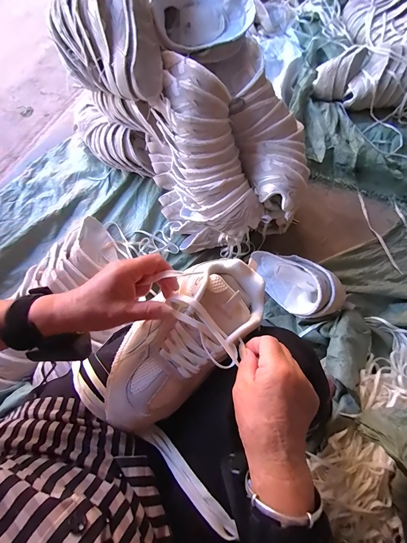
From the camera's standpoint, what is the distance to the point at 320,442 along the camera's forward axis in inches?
22.69

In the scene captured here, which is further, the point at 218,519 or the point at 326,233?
the point at 326,233

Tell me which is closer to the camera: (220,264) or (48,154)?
(220,264)

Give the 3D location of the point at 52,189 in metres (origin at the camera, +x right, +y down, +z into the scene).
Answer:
(-0.554, -0.303, 0.943)

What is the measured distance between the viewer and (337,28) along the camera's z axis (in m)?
1.165

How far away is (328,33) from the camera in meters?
1.168

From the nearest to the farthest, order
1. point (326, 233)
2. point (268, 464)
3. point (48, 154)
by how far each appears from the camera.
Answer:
point (268, 464) → point (326, 233) → point (48, 154)

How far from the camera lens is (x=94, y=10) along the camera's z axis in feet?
1.722

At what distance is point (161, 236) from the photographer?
0.868m

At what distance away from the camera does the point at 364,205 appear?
35.00 inches

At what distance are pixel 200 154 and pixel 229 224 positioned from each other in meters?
0.173

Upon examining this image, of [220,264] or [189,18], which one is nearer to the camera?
[220,264]

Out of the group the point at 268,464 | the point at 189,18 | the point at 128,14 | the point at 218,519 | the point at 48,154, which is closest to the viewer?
the point at 268,464

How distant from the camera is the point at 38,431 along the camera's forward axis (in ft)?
1.004

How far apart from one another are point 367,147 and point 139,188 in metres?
0.810

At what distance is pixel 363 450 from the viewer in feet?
1.856

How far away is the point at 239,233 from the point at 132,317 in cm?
44.9

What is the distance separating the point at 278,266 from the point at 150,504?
612 millimetres

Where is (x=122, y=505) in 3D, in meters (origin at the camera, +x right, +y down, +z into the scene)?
(-0.078, 0.225, 0.247)

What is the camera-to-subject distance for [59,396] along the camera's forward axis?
0.342 meters

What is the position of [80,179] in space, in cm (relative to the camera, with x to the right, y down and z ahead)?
(-46.0, -34.4, 95.7)

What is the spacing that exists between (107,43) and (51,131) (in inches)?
27.67

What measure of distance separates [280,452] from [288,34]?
1708mm
